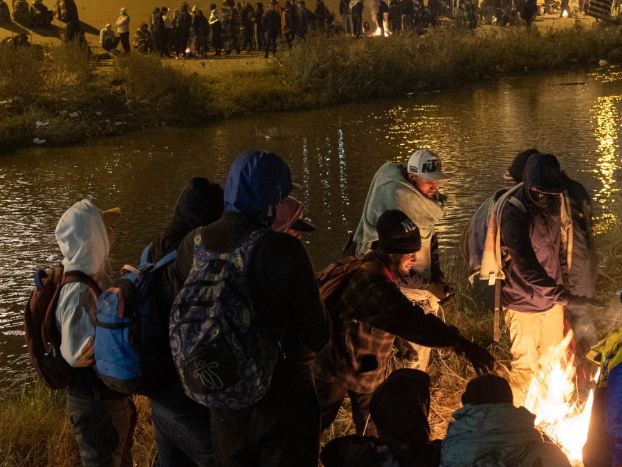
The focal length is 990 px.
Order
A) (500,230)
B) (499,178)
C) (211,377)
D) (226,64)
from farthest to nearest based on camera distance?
(226,64), (499,178), (500,230), (211,377)

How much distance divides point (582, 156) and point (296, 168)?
4.35 metres

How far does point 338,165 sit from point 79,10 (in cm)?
1633

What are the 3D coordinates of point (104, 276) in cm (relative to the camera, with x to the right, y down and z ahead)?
(-83, 17, 413)

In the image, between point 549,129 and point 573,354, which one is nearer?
point 573,354

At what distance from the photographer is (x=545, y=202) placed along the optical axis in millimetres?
5196

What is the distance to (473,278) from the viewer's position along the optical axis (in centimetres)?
588

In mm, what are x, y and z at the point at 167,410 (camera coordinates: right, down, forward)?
(-534, 663, 3829)

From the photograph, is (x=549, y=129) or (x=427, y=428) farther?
(x=549, y=129)

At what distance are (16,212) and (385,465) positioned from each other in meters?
10.8

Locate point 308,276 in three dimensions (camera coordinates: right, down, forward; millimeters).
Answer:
(-6, 140, 3322)

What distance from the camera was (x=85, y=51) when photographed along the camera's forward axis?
2106 centimetres

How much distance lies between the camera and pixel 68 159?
55.5 feet

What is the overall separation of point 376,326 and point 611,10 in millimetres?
31650

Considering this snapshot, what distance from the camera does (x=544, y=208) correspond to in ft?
17.1

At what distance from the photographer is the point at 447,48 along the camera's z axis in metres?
24.0

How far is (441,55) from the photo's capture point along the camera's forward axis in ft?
77.6

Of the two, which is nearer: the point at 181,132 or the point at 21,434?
the point at 21,434

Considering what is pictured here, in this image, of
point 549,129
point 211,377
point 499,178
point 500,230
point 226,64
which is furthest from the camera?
point 226,64

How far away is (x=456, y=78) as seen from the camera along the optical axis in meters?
23.9

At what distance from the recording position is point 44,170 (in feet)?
52.9

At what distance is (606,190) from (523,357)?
7380 millimetres

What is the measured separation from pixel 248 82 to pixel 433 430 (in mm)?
16481
